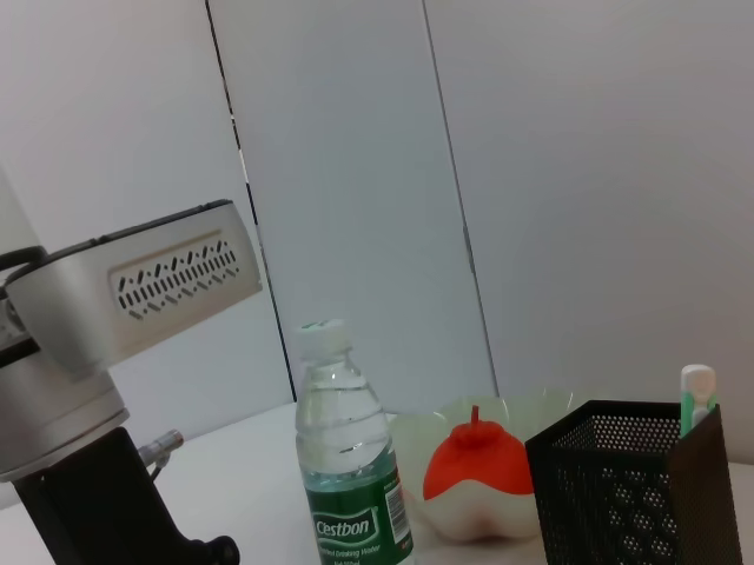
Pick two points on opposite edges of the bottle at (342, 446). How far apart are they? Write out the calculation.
Real size ≈ 5.8 cm
Edges: (298, 456), (390, 437)
Size in pixels = √((390 − 298)² + (456 − 437)²) = 94 px
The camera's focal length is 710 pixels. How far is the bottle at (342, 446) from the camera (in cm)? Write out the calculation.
Distance from the camera = focal length × real size ÷ size in pixels = 710 × 5.8 ÷ 94 = 43.8 cm
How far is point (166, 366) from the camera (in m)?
0.93
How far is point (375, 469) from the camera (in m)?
0.43
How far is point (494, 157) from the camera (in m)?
0.65
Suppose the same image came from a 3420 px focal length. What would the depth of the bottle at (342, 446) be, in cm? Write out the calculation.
Distance from the camera = focal length × real size ÷ size in pixels = 3420 × 5.8 ÷ 94 = 211.0 cm
